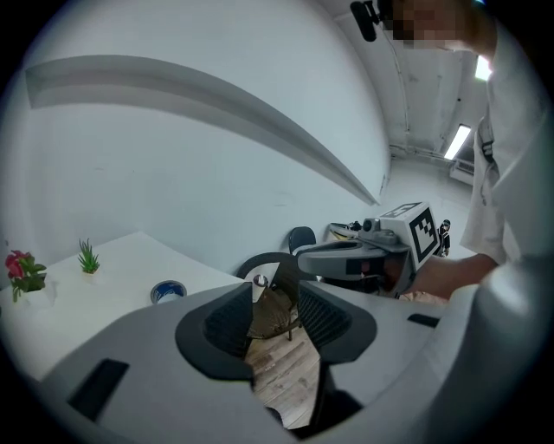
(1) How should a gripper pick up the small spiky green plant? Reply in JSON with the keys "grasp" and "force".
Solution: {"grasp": "hold it by the pot, not the leaves", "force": "gentle"}
(2) Work out how far the tape at (169, 290) is from the camera's viewpoint.
Solution: 27.2 cm
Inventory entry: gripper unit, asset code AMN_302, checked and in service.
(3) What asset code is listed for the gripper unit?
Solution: AMN_302
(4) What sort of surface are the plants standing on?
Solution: They are standing on a white tabletop.
(5) Estimate how far from the lens the spot at (351, 178) is.
Solution: 145.1 cm
(6) How much is the distance from the spot at (352, 130) to the tape at (169, 290)?
Solution: 167.0 cm
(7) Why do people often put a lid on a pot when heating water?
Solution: A lid keeps the heat in, so the water boils sooner.
(8) Estimate the distance between the camera and the spot at (352, 130).
Solution: 102.4 cm
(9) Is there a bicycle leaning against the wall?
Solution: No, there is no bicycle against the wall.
